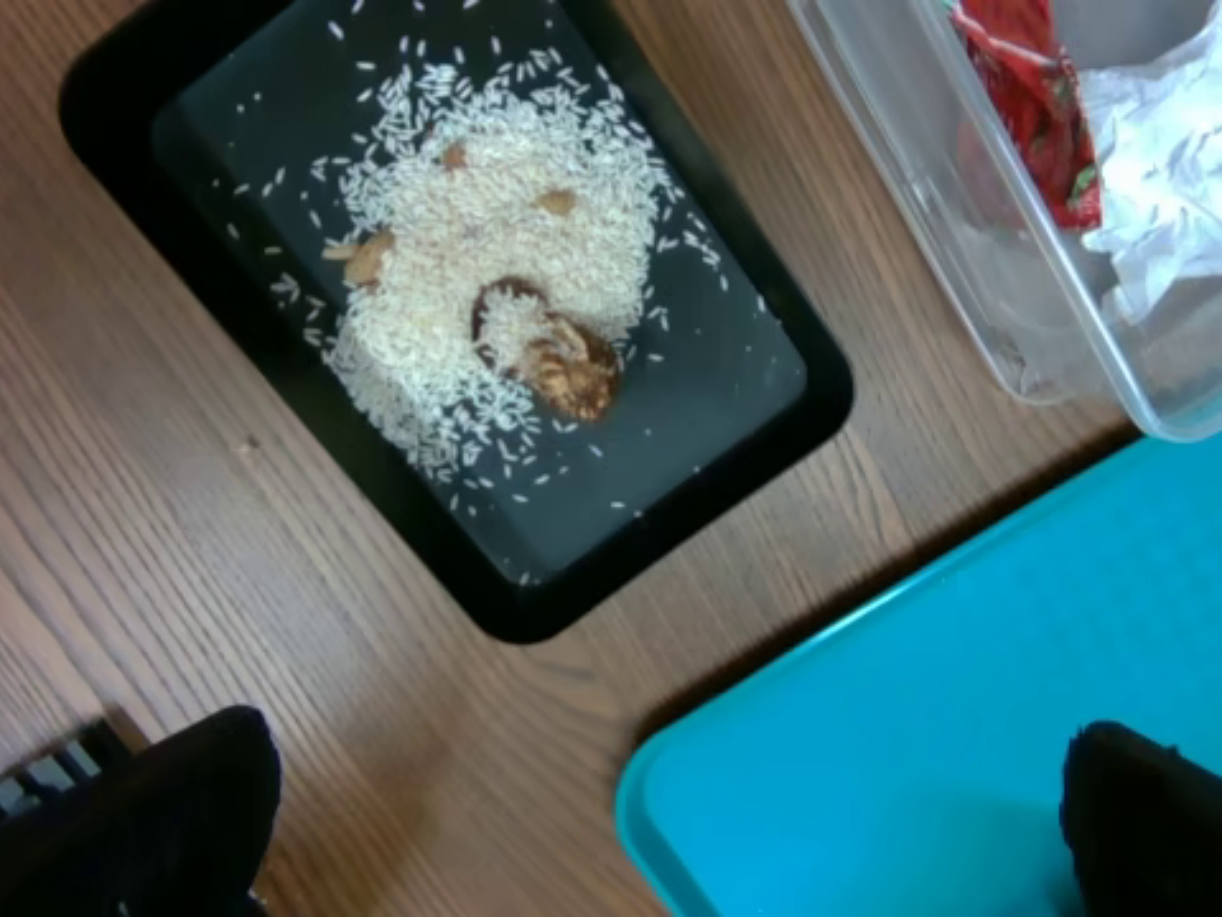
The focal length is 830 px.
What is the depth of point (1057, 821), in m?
0.426
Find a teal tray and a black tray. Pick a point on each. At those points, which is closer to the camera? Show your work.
Teal tray: at (1218, 599), depth ~ 40.6 cm
Black tray: at (726, 408), depth ~ 36.6 cm
Comparison: 36.6 < 40.6
Closer: black tray
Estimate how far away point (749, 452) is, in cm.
36.9
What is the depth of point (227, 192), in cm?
32.9
